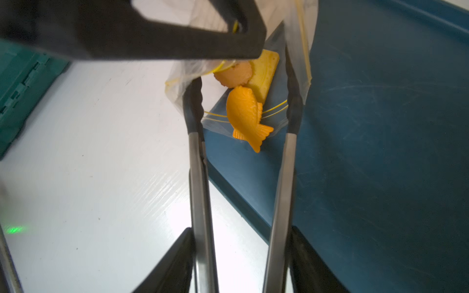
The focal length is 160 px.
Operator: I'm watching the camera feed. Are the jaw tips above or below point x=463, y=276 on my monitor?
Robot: In the 2D image, the jaw tips are above point x=463, y=276.
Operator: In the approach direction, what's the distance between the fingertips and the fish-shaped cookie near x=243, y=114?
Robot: Close to 9.5cm.
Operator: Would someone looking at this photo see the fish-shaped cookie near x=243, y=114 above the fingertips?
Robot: Yep.
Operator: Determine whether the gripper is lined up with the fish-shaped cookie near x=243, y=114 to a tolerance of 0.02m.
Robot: Nope.
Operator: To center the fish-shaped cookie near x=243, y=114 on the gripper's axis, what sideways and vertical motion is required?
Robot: It's 0.5cm to the right and 3.9cm up.
